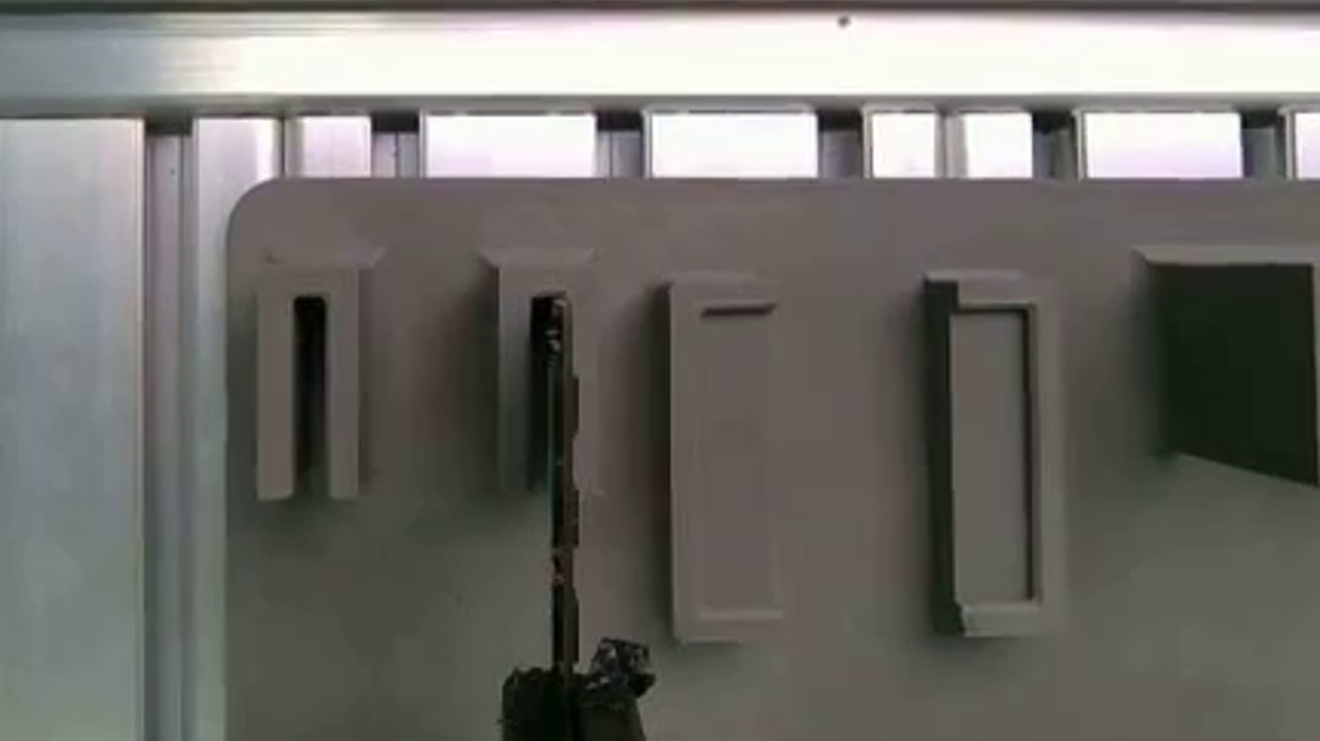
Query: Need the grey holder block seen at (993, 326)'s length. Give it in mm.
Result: 59 millimeters
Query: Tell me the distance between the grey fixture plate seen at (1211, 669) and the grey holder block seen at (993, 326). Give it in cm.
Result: 7.5 centimeters
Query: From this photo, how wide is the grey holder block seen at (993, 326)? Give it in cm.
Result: 2.1 centimeters
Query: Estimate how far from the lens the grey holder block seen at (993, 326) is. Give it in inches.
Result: 7.9 inches
